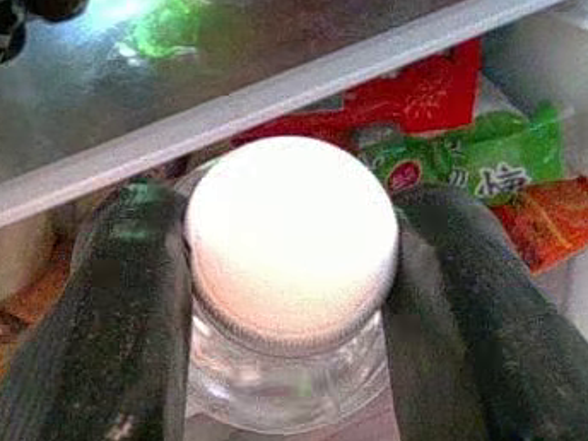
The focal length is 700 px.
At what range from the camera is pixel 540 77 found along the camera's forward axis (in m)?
0.579

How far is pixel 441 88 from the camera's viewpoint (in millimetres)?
512

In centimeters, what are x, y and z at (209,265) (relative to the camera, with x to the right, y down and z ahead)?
(-1.1, 0.6, 8.7)

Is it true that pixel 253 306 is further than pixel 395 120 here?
No

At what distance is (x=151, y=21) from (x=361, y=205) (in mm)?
532

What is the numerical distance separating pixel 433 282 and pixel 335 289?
1.4 centimetres

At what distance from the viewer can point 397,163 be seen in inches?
20.59

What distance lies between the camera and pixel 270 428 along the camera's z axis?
112mm

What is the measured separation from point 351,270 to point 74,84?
46.9cm

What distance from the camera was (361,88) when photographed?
518 mm

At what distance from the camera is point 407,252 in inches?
3.38

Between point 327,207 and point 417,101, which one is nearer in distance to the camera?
point 327,207

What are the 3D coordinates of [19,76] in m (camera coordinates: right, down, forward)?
(-0.221, -0.116, 0.542)

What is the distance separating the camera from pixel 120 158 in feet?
1.297

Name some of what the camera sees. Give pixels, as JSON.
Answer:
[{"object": "small clear jar", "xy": [289, 279]}]

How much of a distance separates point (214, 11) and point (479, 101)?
0.223 meters

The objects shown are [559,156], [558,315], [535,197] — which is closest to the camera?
[558,315]

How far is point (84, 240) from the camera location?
0.276 ft
